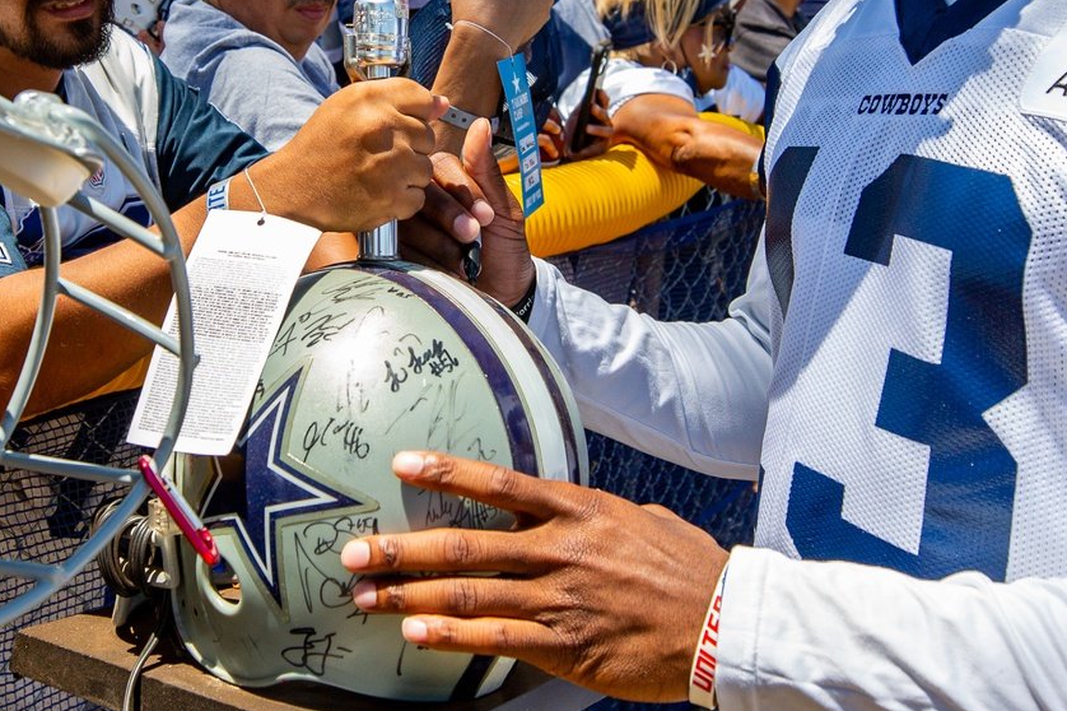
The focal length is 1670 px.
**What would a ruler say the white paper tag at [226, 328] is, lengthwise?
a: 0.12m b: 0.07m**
a: 0.12m

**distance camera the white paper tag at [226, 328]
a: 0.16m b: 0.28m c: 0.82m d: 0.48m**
c: 0.82m

